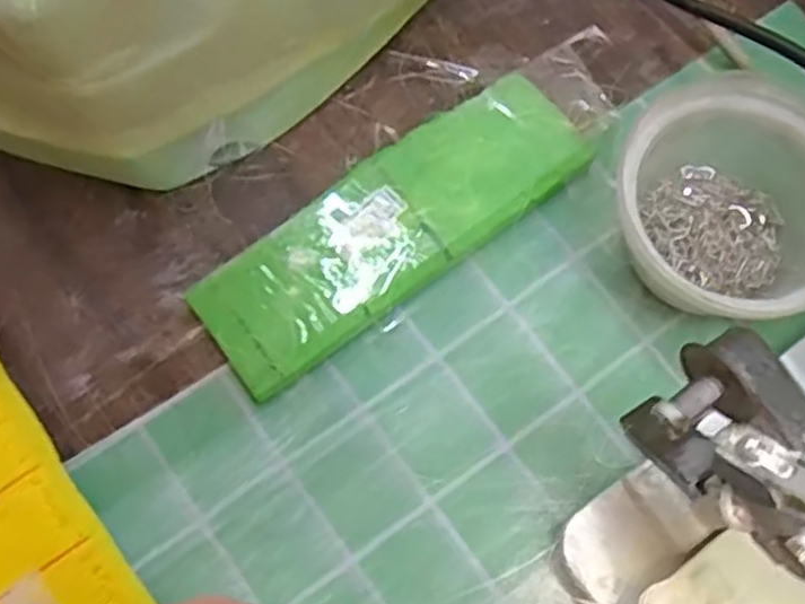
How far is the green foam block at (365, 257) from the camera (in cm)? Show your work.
Edges: (221, 351), (555, 103)
Actual span ≈ 17.9 cm
Span in the image = sqrt((555 - 221)^2 + (351 - 103)^2) = 416 px
Focal length ≈ 770 px
Distance from the camera = focal length * actual span / span in the image = 770 * 17.9 / 416 = 33.1 cm
